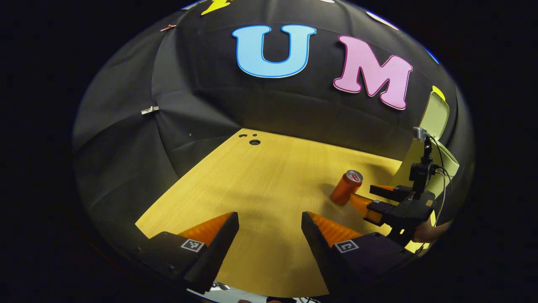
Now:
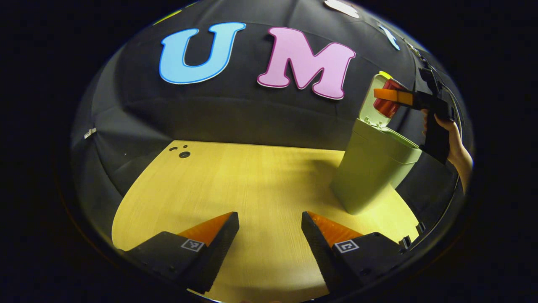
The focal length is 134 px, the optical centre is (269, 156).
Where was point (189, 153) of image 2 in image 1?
[259, 141]
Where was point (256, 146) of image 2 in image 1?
[322, 145]
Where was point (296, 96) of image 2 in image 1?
[366, 102]
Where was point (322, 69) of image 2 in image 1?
[388, 79]
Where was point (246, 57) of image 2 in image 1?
[322, 60]
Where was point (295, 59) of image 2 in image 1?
[365, 68]
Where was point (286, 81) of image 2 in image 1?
[358, 87]
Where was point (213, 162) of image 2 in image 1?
[283, 153]
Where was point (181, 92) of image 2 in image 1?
[260, 84]
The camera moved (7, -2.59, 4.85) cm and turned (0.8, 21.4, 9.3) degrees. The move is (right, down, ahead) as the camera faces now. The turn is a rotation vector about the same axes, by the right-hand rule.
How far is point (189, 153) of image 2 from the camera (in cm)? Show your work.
Match in image 1: (259, 141)
Lens distortion: too large to triangulate
Estimated depth ≈ 53.3 cm
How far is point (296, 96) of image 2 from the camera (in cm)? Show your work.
Match in image 1: (366, 102)
Lens distortion: too large to triangulate
Estimated depth ≈ 46.6 cm
